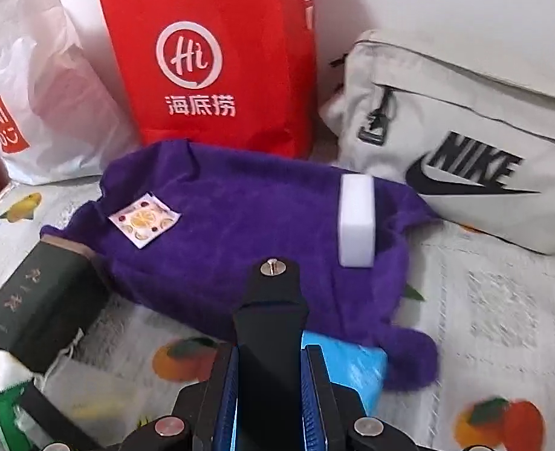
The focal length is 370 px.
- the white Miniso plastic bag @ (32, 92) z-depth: 36.9cm
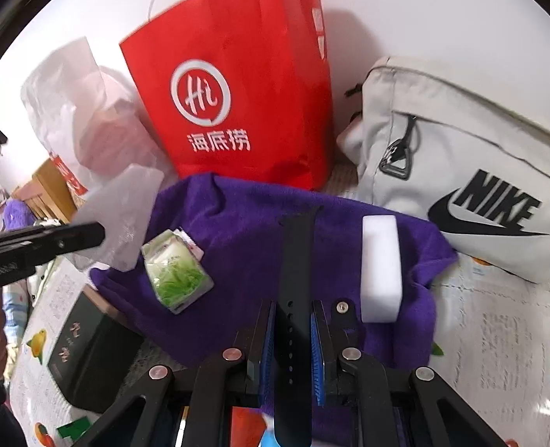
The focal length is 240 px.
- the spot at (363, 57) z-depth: 25.3cm
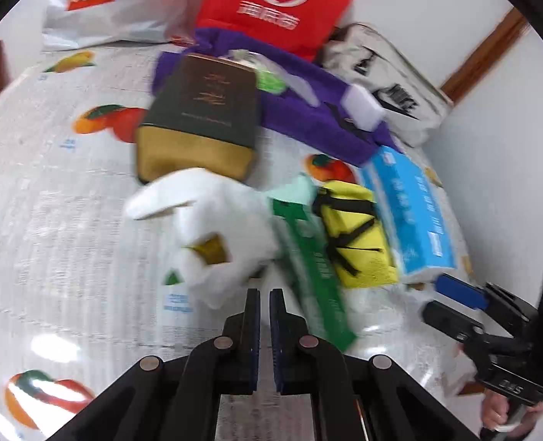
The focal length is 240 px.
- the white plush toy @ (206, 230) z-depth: 13.7cm
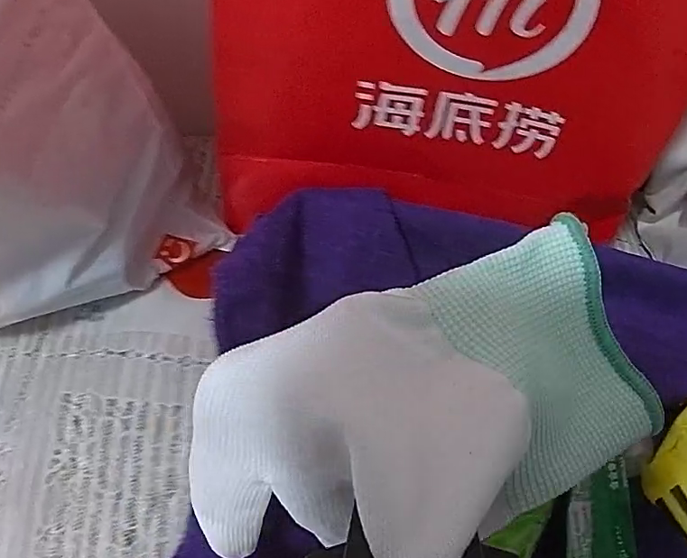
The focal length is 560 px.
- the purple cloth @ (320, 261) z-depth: 27.0cm
